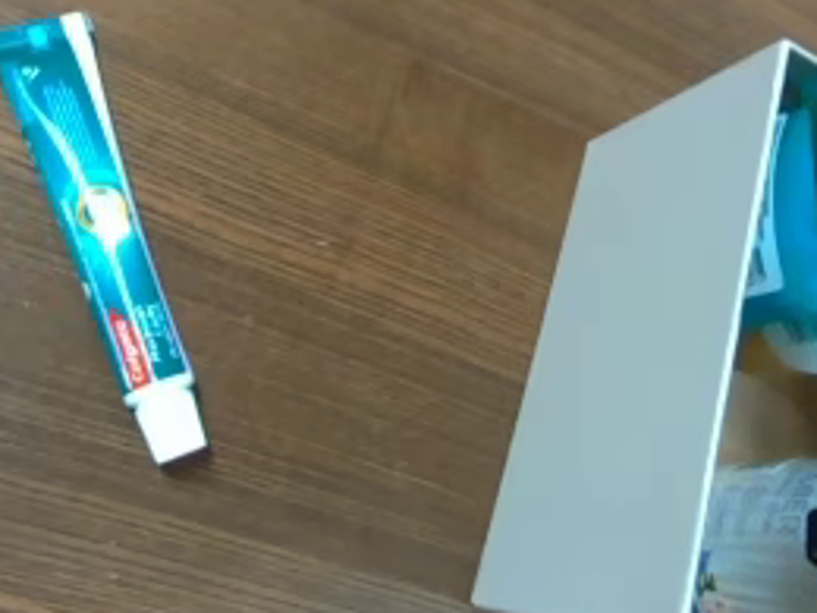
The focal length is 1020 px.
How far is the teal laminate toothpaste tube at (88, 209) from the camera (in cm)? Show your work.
Actual size ≈ 14.1 cm
Edge pixels: (34, 24), (162, 462)
Size in the image = √((162 - 34)² + (462 - 24)²) = 456 px
Distance from the camera = focal length × actual size / size in the image = 1020 × 14.1 / 456 = 31.5 cm
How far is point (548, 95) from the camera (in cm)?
40.5
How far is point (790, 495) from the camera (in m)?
0.332
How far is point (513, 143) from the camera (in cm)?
39.2
